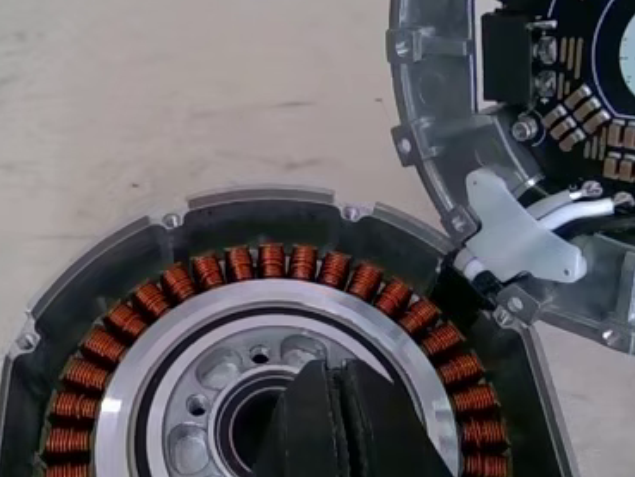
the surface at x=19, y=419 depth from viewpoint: 0.105 meters.
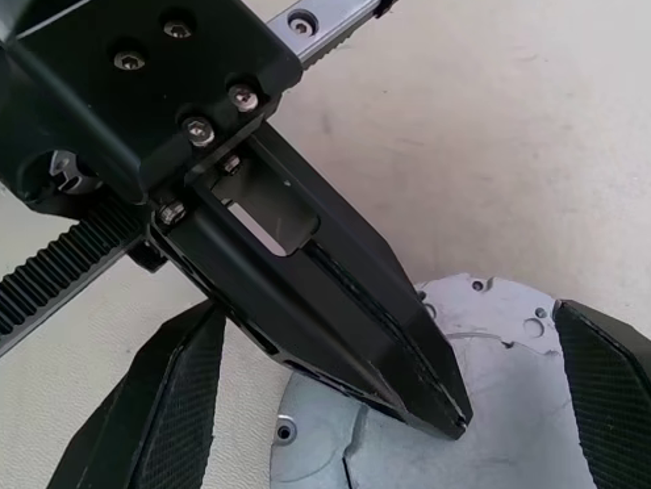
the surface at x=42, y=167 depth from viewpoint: 0.090 meters.
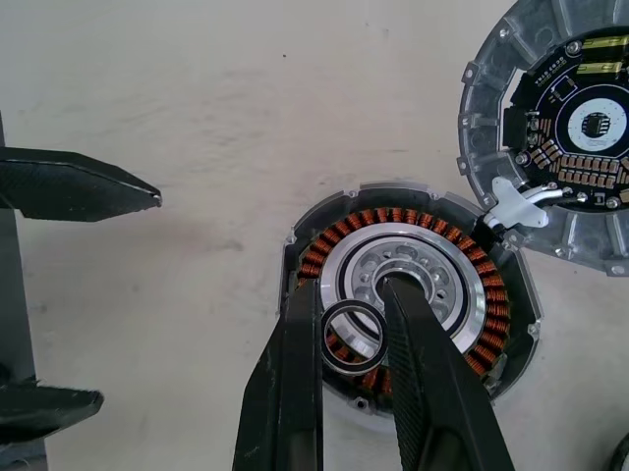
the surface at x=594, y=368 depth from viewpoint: 0.148 meters.
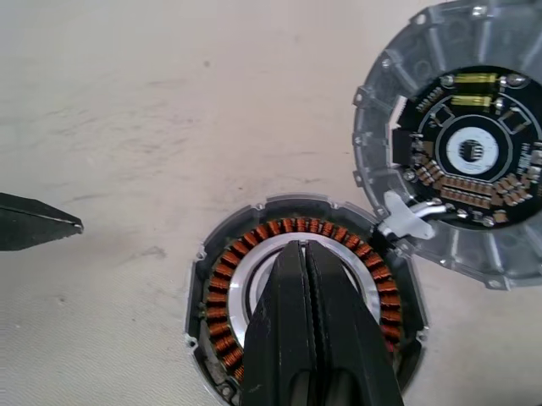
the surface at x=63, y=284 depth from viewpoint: 0.159 meters.
